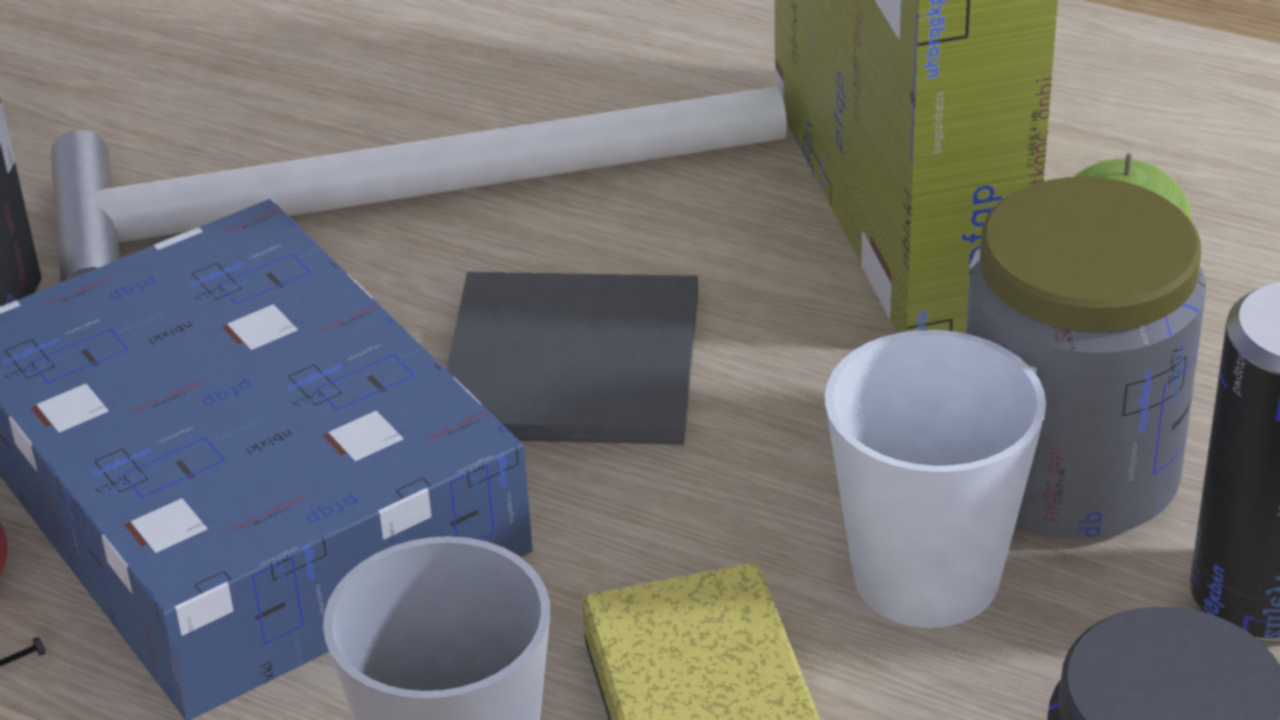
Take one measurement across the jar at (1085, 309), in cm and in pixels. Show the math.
True span ≈ 13.8 cm
Edges: (1070, 537), (1094, 177)
Span in pixels = sqrt((1094 - 1070)^2 + (537 - 177)^2) = 361 px
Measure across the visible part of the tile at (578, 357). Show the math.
True span ≈ 10.2 cm
Edges: (450, 354), (691, 360)
Span in pixels = sqrt((691 - 450)^2 + (360 - 354)^2) = 241 px
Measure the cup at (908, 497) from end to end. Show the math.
True span ≈ 11.0 cm
Edges: (878, 613), (953, 332)
Span in pixels = sqrt((953 - 878)^2 + (613 - 332)^2) = 291 px
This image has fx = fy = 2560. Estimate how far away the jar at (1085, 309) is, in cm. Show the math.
Depth = focal length * true span / span in pixels = 2560 * 13.8 / 361 = 97.9 cm
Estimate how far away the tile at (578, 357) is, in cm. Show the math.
Depth = focal length * true span / span in pixels = 2560 * 10.2 / 241 = 108.3 cm
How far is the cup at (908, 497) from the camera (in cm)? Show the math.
Depth = focal length * true span / span in pixels = 2560 * 11.0 / 291 = 96.8 cm
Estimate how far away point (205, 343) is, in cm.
102.1
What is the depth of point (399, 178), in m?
1.173
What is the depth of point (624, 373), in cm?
107.2
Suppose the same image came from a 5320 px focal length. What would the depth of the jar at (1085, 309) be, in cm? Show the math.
Depth = focal length * true span / span in pixels = 5320 * 13.8 / 361 = 203.4 cm
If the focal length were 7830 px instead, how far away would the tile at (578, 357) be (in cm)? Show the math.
Depth = focal length * true span / span in pixels = 7830 * 10.2 / 241 = 331.4 cm
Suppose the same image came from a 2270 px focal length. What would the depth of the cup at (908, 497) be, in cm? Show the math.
Depth = focal length * true span / span in pixels = 2270 * 11.0 / 291 = 85.8 cm
